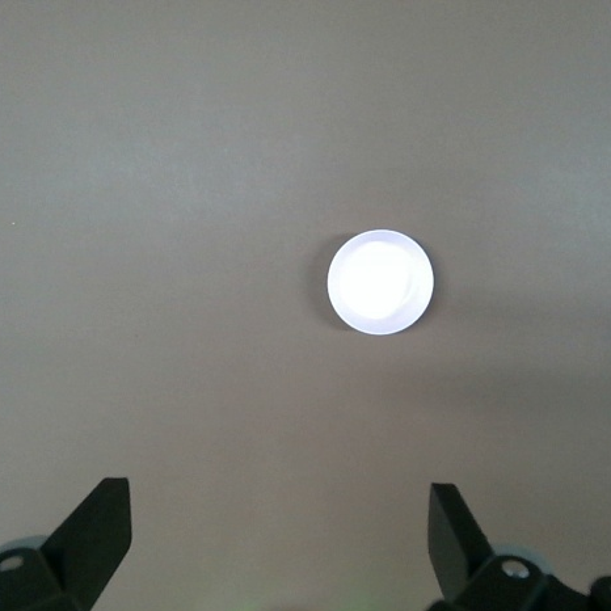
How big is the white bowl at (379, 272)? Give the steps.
True size ≈ 12.4 cm
Edges: (328, 281), (433, 281)
Size in pixels = 433 - 328 = 105 px
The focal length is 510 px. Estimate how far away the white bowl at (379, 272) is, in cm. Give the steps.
Depth = focal length * true size / size in pixels = 510 * 12.4 / 105 = 60.2 cm
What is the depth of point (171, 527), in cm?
69.5
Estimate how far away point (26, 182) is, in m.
0.629
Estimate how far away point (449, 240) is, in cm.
61.0
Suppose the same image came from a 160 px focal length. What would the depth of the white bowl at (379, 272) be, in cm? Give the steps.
Depth = focal length * true size / size in pixels = 160 * 12.4 / 105 = 18.9 cm
